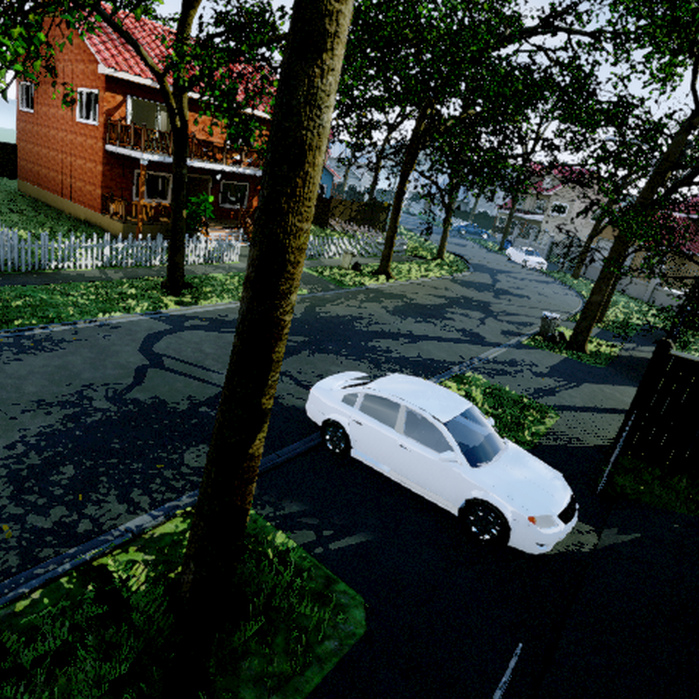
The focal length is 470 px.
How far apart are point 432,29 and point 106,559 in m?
16.0

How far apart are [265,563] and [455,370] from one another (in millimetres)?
9164

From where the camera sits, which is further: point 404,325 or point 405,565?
point 404,325

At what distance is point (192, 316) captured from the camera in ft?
44.1

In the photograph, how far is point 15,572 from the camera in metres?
5.12

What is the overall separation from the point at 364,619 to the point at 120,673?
2.56 m

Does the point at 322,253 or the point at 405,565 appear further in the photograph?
the point at 322,253

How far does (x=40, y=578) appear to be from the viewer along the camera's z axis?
5.07 meters

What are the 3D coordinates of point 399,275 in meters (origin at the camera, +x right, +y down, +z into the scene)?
(2.66, -4.03, 25.27)

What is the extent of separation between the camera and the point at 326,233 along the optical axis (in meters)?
32.8

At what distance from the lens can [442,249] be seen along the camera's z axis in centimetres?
3335

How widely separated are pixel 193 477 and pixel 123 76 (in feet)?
60.0

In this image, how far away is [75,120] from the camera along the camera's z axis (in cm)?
1991

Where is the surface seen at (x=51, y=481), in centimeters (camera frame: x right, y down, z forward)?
(-419, 185, 640)

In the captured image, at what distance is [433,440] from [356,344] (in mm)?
6095

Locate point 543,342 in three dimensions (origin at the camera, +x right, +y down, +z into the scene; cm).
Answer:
(719, -30, 1812)

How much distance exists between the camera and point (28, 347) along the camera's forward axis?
31.8 ft

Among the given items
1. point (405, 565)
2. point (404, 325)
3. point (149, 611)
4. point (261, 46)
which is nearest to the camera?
point (149, 611)

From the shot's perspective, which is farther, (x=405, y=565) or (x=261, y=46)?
(x=261, y=46)

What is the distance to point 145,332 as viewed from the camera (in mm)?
11671

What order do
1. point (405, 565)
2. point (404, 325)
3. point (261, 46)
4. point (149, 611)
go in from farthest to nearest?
point (404, 325), point (261, 46), point (405, 565), point (149, 611)

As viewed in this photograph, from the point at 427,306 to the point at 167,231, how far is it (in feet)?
40.2

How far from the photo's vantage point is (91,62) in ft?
60.1
